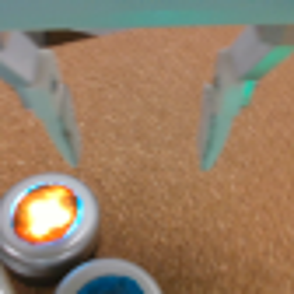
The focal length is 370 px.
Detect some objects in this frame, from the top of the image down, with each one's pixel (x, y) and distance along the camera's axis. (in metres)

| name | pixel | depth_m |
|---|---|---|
| white round jar | [19, 257] | 0.218 |
| white round jar | [78, 278] | 0.210 |

